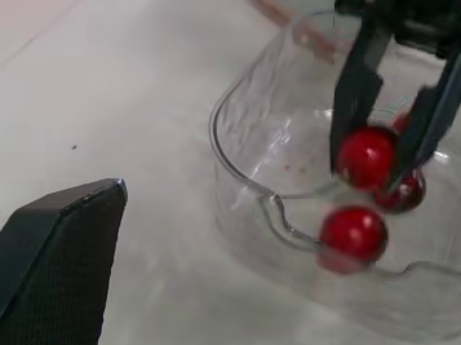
Toward the bowl at <293, 96>, the glossy red cherry must move in the image in this vertical direction: up.
The depth of the bowl at <293, 96> relative to the glossy red cherry, from the camera's perspective: farther.
